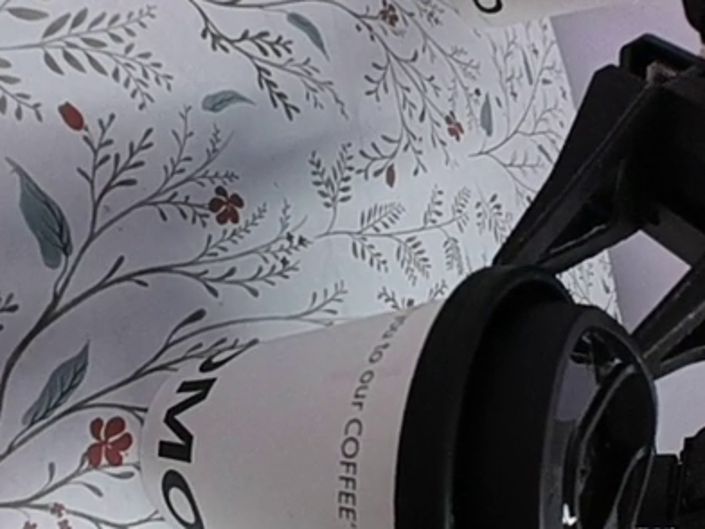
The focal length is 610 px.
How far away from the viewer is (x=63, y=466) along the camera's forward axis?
14.7 centimetres

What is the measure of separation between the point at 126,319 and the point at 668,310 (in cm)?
14.9

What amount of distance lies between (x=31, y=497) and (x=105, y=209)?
0.084 metres

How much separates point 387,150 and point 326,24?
66 millimetres

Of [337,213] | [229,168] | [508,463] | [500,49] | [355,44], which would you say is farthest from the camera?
[500,49]

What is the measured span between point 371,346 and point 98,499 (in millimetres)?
97

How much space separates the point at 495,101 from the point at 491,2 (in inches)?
2.70

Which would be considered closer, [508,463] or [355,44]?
[508,463]

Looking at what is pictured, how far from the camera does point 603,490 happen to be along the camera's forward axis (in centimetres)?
12.0

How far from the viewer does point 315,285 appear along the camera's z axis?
0.237 metres

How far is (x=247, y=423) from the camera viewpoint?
130mm

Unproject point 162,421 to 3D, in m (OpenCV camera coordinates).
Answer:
(-0.052, 0.042, 0.157)

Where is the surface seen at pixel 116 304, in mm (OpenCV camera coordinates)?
(-69, 11, 169)

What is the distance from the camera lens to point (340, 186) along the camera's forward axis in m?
0.256

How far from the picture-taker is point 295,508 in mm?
110

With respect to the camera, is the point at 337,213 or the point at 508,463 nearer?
the point at 508,463

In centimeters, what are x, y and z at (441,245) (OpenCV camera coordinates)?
(4.6, -1.0, 31.4)

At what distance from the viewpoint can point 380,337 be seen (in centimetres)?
11.8

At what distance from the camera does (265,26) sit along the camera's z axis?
23.3cm

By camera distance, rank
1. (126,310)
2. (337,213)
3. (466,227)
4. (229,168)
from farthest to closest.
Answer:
(466,227), (337,213), (229,168), (126,310)

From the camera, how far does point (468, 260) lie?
1.092ft

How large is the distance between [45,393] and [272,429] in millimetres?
70
